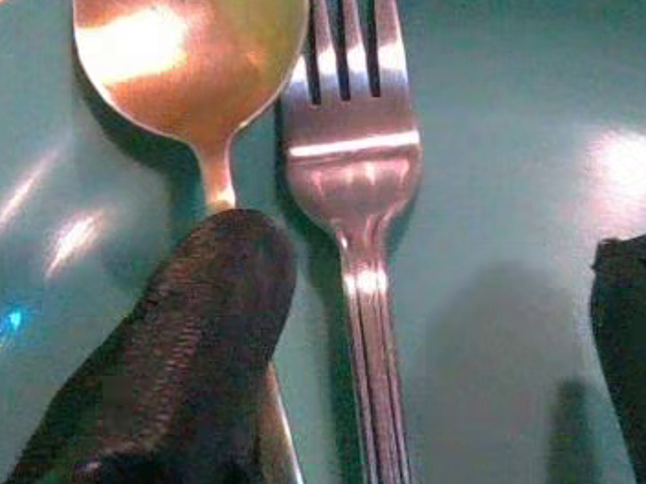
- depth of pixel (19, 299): 12.6 cm
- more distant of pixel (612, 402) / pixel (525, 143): pixel (525, 143)
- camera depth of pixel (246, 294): 8.2 cm
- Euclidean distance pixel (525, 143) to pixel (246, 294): 6.3 cm
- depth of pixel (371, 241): 11.2 cm
